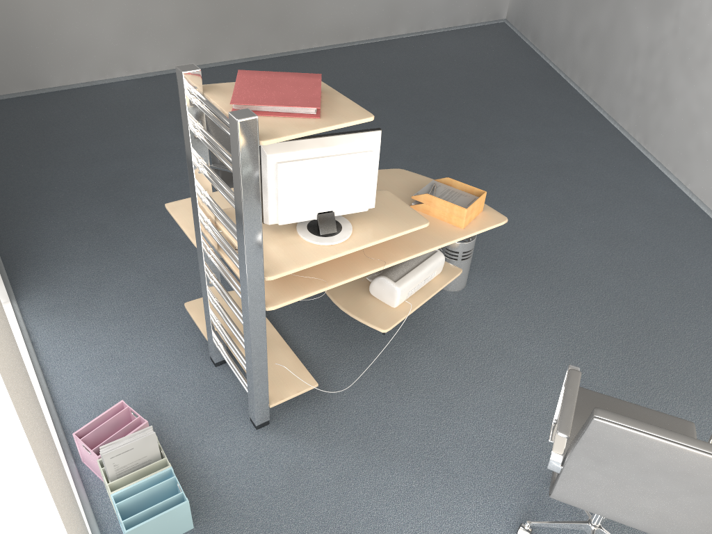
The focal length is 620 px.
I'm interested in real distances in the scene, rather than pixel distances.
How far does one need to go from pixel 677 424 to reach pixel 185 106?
226 cm

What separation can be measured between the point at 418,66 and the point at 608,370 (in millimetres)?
4709

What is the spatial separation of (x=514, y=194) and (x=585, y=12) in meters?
3.00

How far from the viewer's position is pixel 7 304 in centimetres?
343

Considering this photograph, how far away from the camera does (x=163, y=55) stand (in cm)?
632

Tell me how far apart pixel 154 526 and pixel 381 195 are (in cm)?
172

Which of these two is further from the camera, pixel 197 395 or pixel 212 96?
pixel 197 395

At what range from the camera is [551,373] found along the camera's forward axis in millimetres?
3325

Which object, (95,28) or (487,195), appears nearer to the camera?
(487,195)

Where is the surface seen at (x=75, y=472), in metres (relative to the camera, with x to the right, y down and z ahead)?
(-1.21, 0.88, 2.66)

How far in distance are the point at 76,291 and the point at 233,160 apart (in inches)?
79.2

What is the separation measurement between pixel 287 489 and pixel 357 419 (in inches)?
19.6

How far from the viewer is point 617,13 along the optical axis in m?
5.98

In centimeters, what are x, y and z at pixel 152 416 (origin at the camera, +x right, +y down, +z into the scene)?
(-97, 72, 294)

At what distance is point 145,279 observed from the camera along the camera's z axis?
3.75m

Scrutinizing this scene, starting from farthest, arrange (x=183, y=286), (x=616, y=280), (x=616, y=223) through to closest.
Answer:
(x=616, y=223), (x=616, y=280), (x=183, y=286)

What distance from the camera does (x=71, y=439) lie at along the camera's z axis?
9.23ft

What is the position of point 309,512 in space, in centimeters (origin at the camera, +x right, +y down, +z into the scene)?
(-19, 104, 260)

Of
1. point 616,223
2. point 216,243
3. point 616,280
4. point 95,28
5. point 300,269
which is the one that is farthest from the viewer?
point 95,28

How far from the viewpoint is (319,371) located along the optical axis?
3235 millimetres

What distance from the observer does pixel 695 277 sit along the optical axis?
4.11 m

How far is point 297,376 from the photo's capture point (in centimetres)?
286

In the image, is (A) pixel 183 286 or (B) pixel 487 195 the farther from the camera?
(B) pixel 487 195
